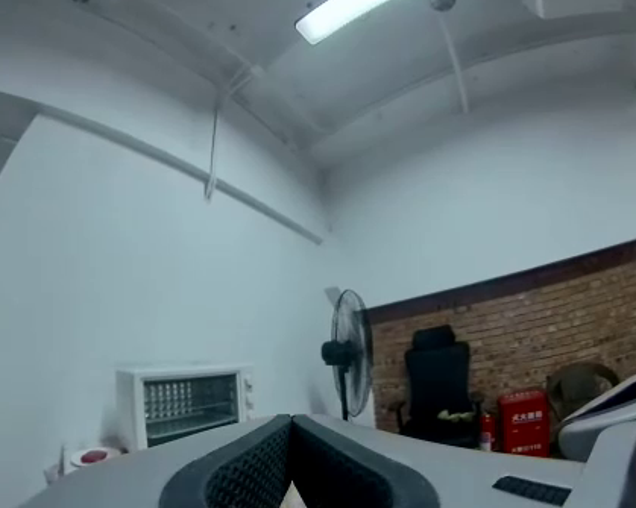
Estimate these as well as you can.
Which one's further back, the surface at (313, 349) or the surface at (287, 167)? The surface at (287, 167)
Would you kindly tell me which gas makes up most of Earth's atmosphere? Nitrogen
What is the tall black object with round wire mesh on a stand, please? A standing fan
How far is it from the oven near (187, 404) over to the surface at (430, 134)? 2.76 m
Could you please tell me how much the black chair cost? I can't tell the chair's price from the photo.
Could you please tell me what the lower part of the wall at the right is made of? Brown brick
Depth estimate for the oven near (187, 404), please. 0.66 m
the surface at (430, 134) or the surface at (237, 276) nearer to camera The surface at (237, 276)
